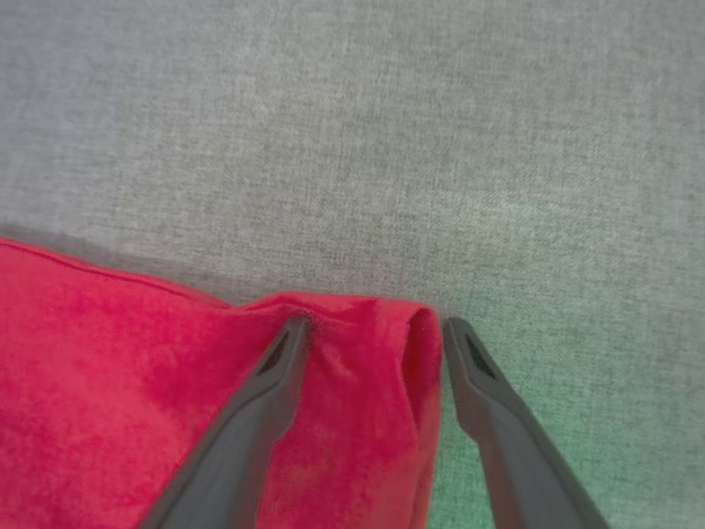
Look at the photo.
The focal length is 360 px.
### Give me the depth of the point at 45,59. In centimeters, please. Number only.
11.5

### Tell me the distance between the camera and the point at 204,174. In centimeters, please. Number only.
10.8

### Need depth of the point at 571,294 from the camera. In centimeters, please. Number only.
10.1

### How far is the point at 700,382 from where the picture was taken (centimeters)? Number only.
9.8

